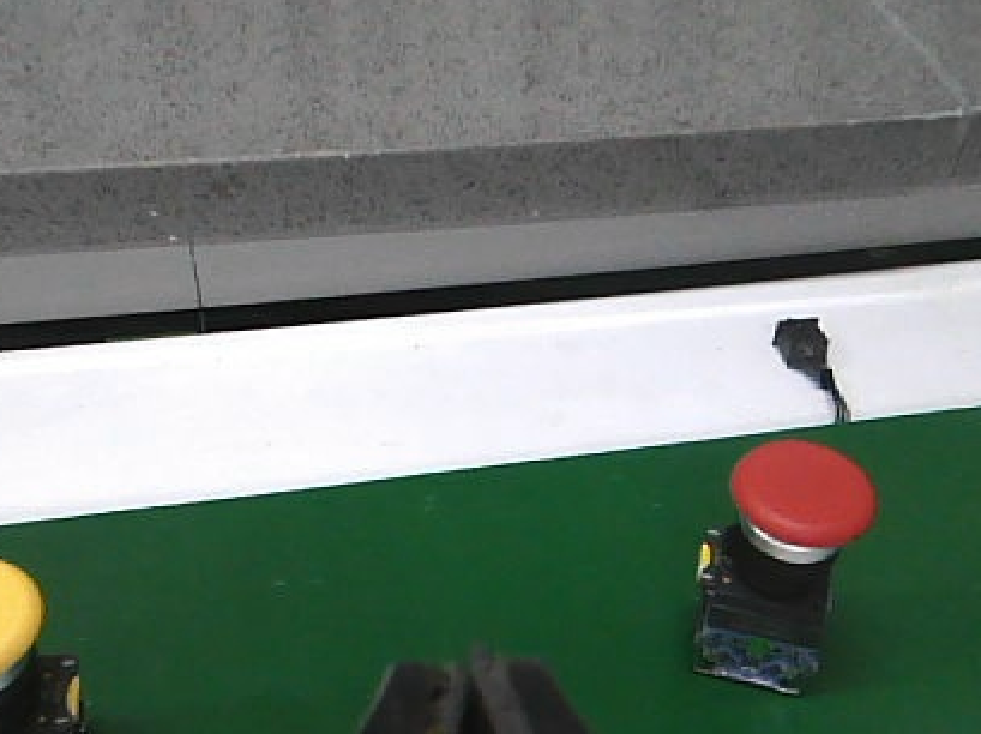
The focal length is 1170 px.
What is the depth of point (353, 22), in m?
0.604
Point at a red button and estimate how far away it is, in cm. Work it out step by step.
Pixel: (795, 488)
Opposite edges: (732, 492), (874, 492)
Size in pixels = 874 - 732 = 142 px
Real size: about 3.9 cm
Distance = focal length * real size / size in pixels = 1170 * 3.9 / 142 = 32.1 cm
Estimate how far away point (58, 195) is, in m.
0.506
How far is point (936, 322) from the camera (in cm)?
60.0
